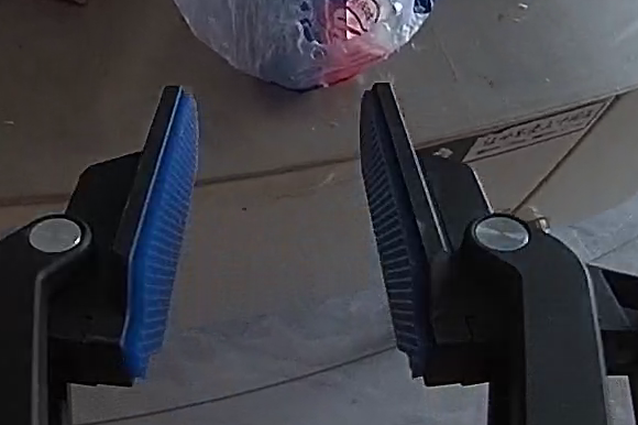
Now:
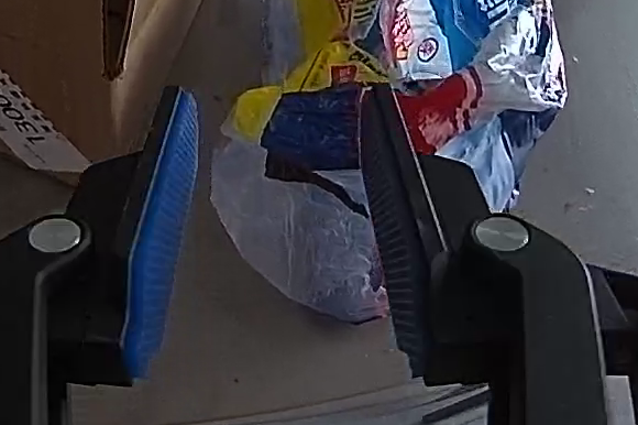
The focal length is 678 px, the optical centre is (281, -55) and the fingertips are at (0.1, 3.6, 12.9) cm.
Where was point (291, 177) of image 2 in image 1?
out of view
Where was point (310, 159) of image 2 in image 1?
out of view
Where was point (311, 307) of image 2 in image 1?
[257, 76]
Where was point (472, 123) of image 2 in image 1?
out of view
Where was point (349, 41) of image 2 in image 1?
out of view
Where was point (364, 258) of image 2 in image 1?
[295, 8]
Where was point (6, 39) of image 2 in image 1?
out of view
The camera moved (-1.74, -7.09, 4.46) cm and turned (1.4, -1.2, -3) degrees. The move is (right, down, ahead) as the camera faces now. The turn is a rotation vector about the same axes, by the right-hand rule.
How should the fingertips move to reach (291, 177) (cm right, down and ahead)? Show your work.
Match in image 1: out of view, so can't triangulate
Depth ≈ 20.1 cm
Right of the camera ≈ 0.3 cm
Down from the camera ≈ 7.2 cm
Offset = (right, down, depth) - fingertips = (0.3, 7.2, 20.1) - (0.1, 3.6, 12.9) = (0.2, 3.6, 7.2) cm
If I closed now, would that point be between the fingertips? no
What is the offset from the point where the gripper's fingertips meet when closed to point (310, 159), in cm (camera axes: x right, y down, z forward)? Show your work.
Match in image 1: out of view, so can't triangulate
Depth ≈ 18.6 cm
Right of the camera ≈ 0.8 cm
Down from the camera ≈ 6.1 cm
Offset = (right, down, depth) - fingertips = (0.8, 6.1, 18.6) - (0.1, 3.6, 12.9) = (0.7, 2.5, 5.7) cm
If I closed now, would that point be between the fingertips? no
